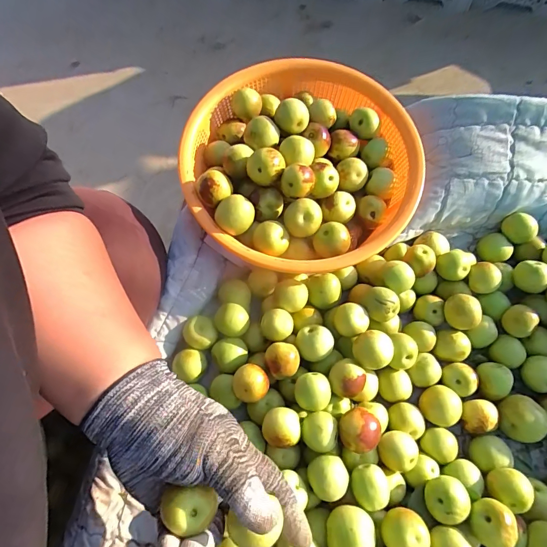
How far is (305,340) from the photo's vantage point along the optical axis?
1.252 feet

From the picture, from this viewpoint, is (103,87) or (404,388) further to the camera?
(103,87)

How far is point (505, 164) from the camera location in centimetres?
43.1

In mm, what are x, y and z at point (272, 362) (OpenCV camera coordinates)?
(-1, 87, 367)

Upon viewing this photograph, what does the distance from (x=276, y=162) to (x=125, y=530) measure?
0.383 metres

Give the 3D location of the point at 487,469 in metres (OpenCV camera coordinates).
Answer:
(0.203, 0.186, 0.356)

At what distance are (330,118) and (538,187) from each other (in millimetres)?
256

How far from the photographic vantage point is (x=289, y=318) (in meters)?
0.384

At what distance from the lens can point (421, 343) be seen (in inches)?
15.57

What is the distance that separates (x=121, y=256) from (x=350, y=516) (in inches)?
12.41

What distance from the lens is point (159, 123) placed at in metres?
1.259

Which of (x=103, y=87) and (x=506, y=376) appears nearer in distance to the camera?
(x=506, y=376)

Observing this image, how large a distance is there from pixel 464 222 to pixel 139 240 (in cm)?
37.5

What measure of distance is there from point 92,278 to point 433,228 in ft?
1.249

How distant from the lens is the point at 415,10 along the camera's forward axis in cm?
137.5

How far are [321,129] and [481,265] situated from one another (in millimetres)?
234

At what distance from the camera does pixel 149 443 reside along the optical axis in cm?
24.5

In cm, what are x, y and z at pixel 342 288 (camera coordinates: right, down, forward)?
(8.1, 1.8, 43.9)

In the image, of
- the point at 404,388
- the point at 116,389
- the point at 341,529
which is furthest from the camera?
the point at 404,388

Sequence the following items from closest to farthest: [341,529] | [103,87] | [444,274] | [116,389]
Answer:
[116,389] → [341,529] → [444,274] → [103,87]

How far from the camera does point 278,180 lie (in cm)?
40.5

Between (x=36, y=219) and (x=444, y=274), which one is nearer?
(x=36, y=219)

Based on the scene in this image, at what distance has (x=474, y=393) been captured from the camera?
388 millimetres
